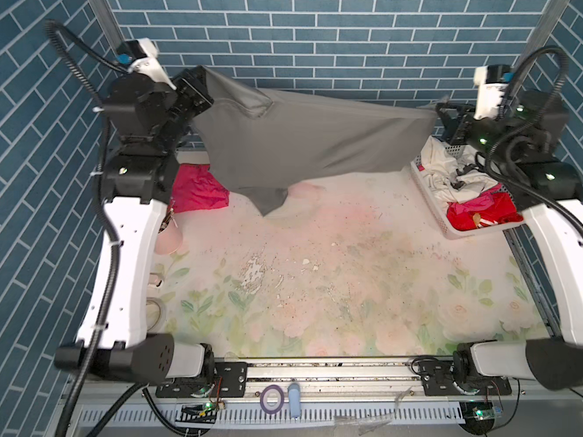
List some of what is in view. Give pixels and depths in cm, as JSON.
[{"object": "magenta garment in basket", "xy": [469, 205], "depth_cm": 101.0}]
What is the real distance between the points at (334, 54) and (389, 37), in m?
0.162
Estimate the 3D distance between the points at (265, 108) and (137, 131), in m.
0.285
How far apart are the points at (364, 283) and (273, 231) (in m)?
0.319
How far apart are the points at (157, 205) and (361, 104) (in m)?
0.425
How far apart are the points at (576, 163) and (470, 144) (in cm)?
44.7
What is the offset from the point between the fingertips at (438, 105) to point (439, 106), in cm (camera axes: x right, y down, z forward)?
-0.2, 0.5, -0.6
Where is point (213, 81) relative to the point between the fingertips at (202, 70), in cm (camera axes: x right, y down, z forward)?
1.4, 1.6, 1.8
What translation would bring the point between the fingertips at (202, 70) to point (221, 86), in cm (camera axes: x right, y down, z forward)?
2.9, 2.5, 1.9
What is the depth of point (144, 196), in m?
0.422
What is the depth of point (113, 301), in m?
0.388
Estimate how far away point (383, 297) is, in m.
0.884
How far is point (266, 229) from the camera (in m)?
1.019
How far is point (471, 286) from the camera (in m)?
0.896
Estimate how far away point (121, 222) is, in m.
0.414
